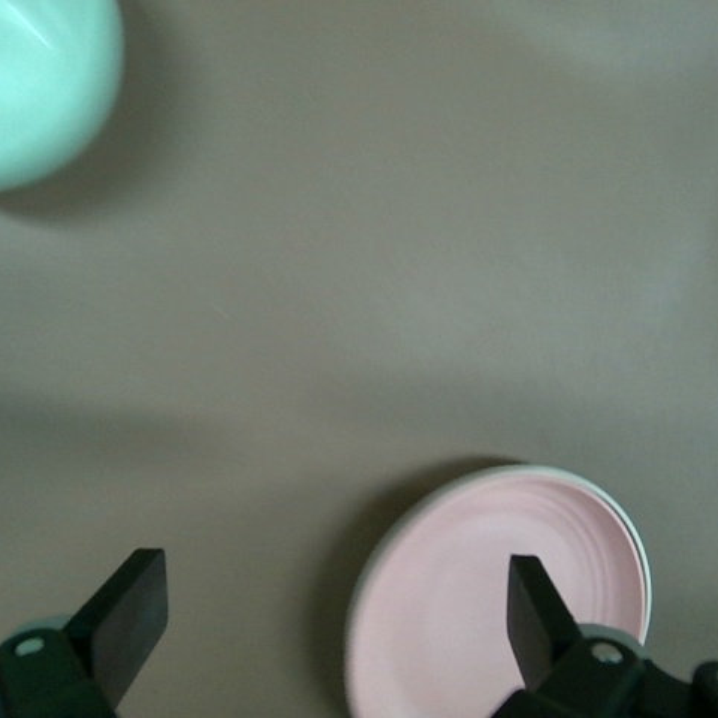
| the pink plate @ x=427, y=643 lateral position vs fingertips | 4.2 cm to the right |
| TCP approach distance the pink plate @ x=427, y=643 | 17.3 cm |
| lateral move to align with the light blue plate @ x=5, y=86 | 15.9 cm to the left |
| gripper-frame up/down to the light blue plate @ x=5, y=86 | 18.1 cm up |
